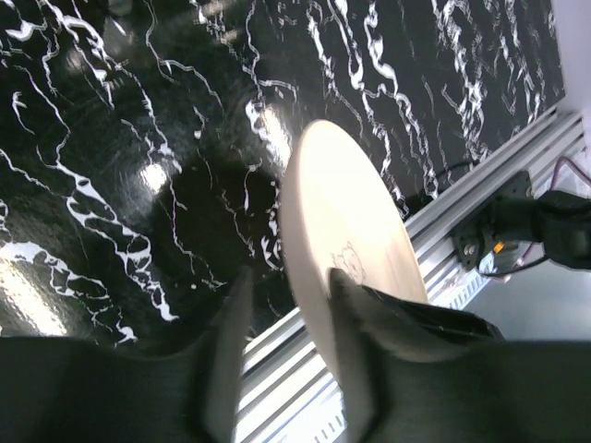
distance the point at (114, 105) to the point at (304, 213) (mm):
204
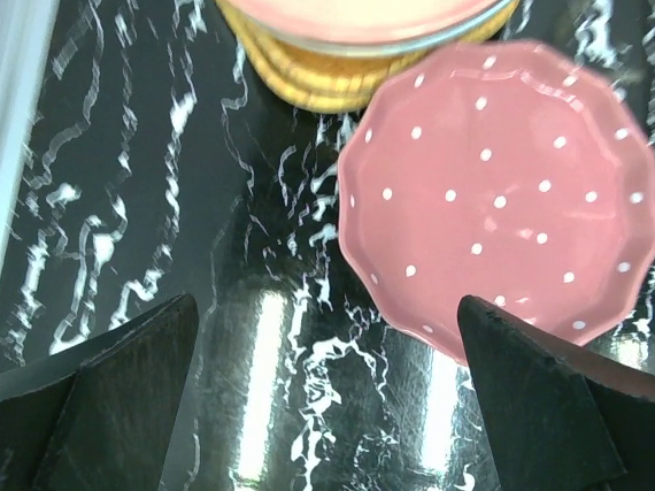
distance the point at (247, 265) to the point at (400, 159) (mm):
124
